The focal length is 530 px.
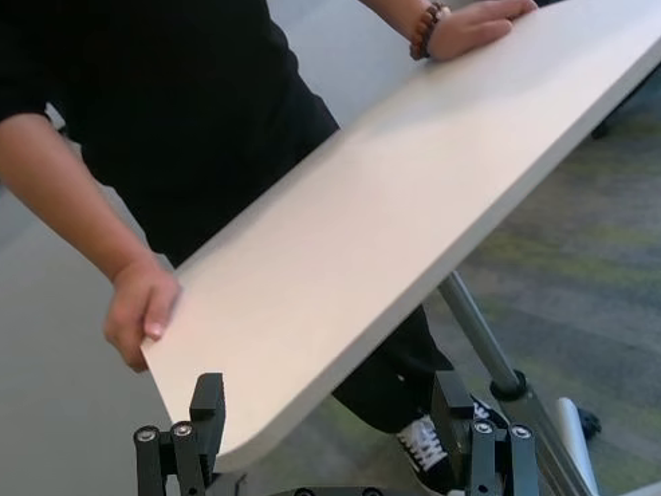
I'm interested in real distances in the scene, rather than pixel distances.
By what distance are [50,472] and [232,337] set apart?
1.170 meters

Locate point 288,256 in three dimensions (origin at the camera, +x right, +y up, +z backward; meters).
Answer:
(-0.040, -0.008, -0.499)

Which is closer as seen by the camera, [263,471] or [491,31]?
[491,31]

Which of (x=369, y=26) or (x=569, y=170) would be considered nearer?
(x=369, y=26)

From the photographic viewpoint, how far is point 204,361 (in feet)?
1.372

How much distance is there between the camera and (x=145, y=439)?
147 mm

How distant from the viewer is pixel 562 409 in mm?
1035

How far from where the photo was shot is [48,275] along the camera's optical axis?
1.208 metres

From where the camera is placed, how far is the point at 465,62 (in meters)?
0.665

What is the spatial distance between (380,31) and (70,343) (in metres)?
1.228

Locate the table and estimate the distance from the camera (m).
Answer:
(409,196), 0.455 m

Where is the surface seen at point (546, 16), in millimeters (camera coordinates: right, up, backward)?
(248, 266, -623)

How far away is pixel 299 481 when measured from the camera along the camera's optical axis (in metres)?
1.336

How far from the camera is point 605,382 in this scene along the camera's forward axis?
3.680ft

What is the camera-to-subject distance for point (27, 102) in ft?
1.900

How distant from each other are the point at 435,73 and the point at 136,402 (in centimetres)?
113.5

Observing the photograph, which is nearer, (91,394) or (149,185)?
(149,185)

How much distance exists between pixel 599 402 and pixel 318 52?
1.120m
